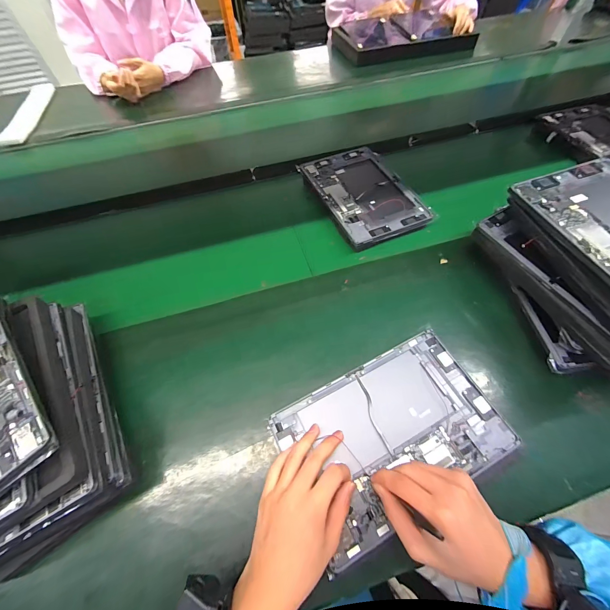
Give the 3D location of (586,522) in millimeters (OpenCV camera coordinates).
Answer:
(767, 593, 774)

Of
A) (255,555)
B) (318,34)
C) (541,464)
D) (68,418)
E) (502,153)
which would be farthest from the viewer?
(318,34)

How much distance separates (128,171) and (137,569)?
3.786 feet

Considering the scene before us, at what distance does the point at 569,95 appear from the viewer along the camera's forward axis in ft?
3.850

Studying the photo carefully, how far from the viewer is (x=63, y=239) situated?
2.470 feet

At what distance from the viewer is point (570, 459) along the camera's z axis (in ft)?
1.120

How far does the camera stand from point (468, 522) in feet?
0.779

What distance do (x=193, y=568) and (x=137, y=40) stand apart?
4.487 ft

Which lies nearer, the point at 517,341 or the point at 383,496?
the point at 383,496

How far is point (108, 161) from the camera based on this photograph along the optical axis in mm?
957

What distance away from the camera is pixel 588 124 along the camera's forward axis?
0.603m

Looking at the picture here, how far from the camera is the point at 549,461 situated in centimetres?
34.2

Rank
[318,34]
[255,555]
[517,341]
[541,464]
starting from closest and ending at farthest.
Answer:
[255,555] → [541,464] → [517,341] → [318,34]

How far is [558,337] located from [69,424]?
59.1cm

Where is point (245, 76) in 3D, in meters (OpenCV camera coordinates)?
(-0.467, -1.786, 2.212)

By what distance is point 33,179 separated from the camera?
0.845 metres

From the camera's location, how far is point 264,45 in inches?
81.65

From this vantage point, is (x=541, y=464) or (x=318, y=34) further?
(x=318, y=34)

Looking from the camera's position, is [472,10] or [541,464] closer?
[541,464]

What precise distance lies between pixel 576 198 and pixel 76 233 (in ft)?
3.458

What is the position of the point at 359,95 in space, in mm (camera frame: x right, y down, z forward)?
(237, -917, 1242)

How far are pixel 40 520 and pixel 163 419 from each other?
139 mm

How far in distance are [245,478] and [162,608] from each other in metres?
0.137
